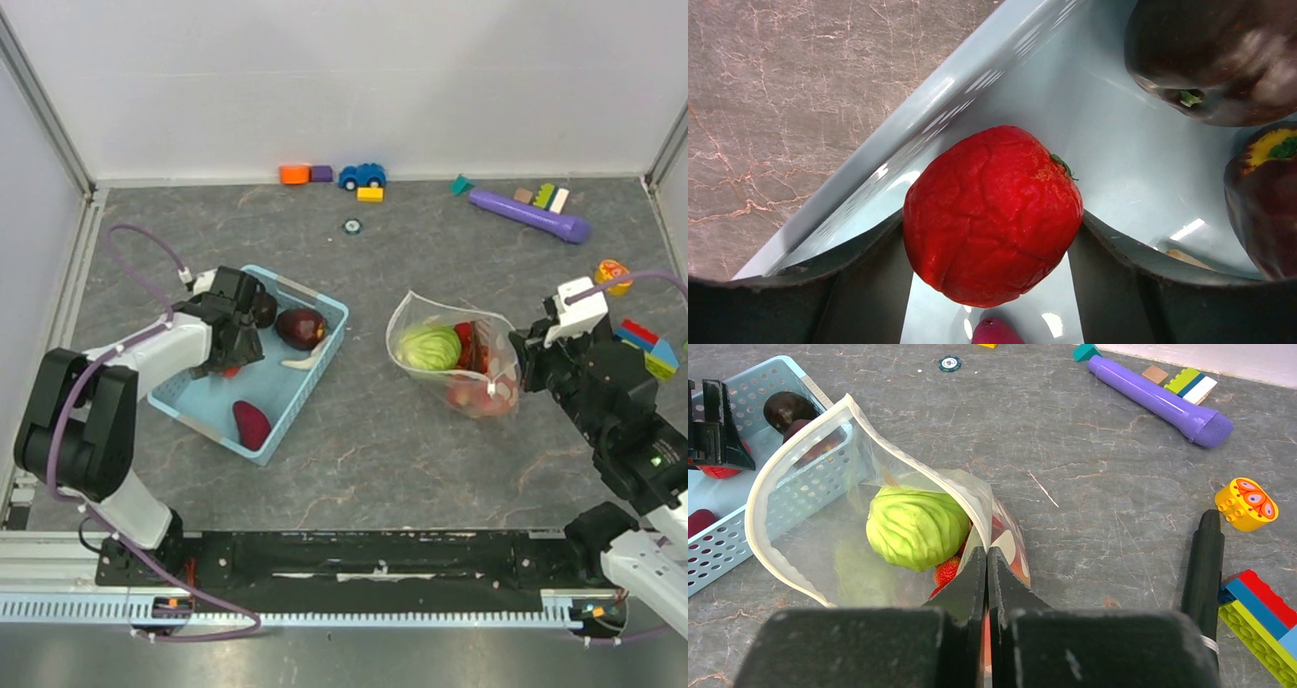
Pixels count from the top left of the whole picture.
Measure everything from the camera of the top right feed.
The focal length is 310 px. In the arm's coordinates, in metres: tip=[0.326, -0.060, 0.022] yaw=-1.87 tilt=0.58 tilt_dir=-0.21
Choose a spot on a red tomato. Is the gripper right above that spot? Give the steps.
Red tomato: at (992, 215)
Spot straight below the gripper: (993, 211)
Error right in the picture: about 0.004 m
Error up in the picture: about 0.022 m
Picture right, in the arm's axes = (cos(yaw), sin(yaw)) = (cos(-1.87), sin(-1.87)) = (-0.295, -0.956)
Picture up, in the arm's axes = (-sin(yaw), cos(yaw)) = (0.956, -0.295)
Move = error right * picture right + error up * picture up = 0.004 * (-0.295, -0.956) + 0.022 * (0.956, -0.295) = (0.020, -0.010) m
Goal = tip + move = (0.326, -0.060) + (0.020, -0.010) = (0.346, -0.070) m
Length of the move = sqrt(0.020^2 + (-0.010)^2) = 0.022 m
Lined up (within 0.02 m)? 0.022 >= 0.02, so no
